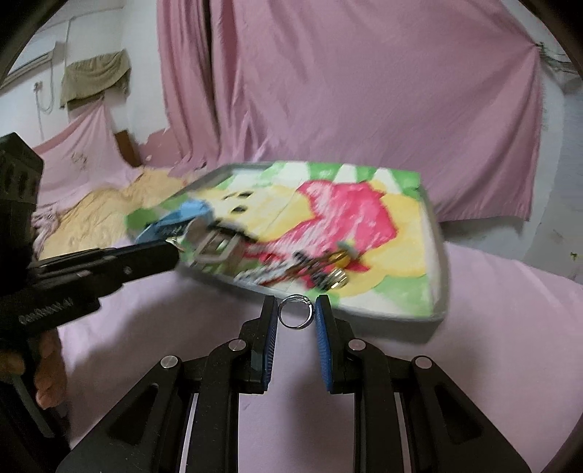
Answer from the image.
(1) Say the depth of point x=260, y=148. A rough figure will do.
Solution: 90 centimeters.
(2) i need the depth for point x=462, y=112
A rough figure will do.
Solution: 56 centimeters.
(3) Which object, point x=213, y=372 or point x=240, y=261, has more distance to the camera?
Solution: Point x=240, y=261.
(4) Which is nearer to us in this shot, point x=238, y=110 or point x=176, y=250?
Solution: Point x=176, y=250.
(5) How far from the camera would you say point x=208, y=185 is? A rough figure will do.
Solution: 37 centimeters.
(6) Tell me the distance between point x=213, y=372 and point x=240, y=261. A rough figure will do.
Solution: 16 centimeters.
